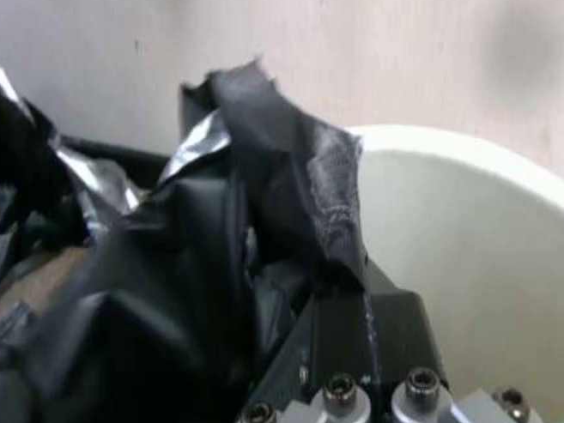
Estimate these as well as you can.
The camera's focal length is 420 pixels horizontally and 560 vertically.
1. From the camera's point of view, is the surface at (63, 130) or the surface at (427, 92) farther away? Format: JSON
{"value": "surface at (63, 130)"}
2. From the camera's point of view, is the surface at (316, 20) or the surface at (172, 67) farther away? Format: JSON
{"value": "surface at (172, 67)"}
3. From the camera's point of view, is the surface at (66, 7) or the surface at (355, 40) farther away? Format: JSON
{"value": "surface at (66, 7)"}
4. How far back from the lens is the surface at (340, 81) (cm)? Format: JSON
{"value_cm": 48.0}
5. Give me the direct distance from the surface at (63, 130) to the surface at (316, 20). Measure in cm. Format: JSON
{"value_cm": 38.8}
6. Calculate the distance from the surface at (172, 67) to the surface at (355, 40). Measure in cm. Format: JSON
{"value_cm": 22.3}
